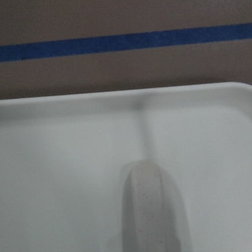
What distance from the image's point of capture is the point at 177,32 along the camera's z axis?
16.8 cm

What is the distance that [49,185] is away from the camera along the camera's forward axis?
15.9 centimetres

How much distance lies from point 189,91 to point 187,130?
0.02 metres

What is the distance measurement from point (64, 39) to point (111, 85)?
40 mm

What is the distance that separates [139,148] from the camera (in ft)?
0.53

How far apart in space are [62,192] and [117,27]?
10.5 cm

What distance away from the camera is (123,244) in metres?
0.16

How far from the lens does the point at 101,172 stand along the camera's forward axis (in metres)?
0.16

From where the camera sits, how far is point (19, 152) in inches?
6.26

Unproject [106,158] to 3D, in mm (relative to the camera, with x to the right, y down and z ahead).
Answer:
(-12, 19, 161)

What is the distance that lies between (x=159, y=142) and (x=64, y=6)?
0.10m

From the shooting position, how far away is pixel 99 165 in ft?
0.53

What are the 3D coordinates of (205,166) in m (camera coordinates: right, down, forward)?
(0.048, 0.024, 0.163)

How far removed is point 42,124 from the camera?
0.526 ft

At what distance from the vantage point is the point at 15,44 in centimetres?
16.4

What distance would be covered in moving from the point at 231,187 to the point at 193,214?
0.03m

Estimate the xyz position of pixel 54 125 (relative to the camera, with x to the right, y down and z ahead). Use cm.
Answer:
(-4.2, 0.0, 16.1)

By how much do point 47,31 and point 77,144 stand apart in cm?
7.1
